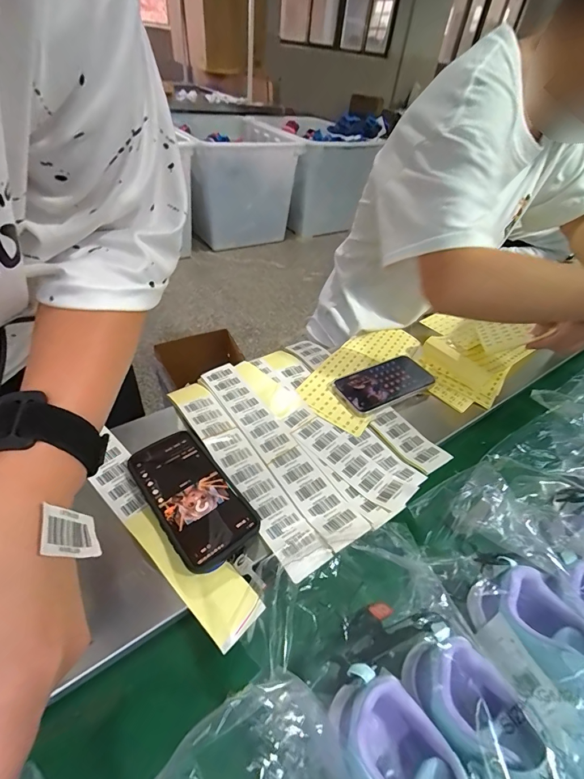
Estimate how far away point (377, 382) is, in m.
0.556
